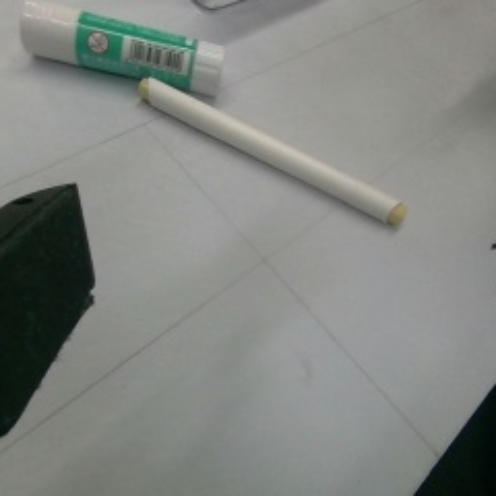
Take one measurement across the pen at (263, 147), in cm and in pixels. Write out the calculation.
Actual size ≈ 14.8 cm
Endpoints: (138, 85), (404, 218)
Size in the image = sqrt((404 - 138)^2 + (218 - 85)^2) = 297 px
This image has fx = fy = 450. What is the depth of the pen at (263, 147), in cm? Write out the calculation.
Distance = focal length * actual size / size in the image = 450 * 14.8 / 297 = 22.4 cm
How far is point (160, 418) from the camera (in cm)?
16.2
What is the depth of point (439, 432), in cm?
18.4
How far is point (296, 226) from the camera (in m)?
0.215
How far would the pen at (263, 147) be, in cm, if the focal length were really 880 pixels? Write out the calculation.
Distance = focal length * actual size / size in the image = 880 * 14.8 / 297 = 43.9 cm
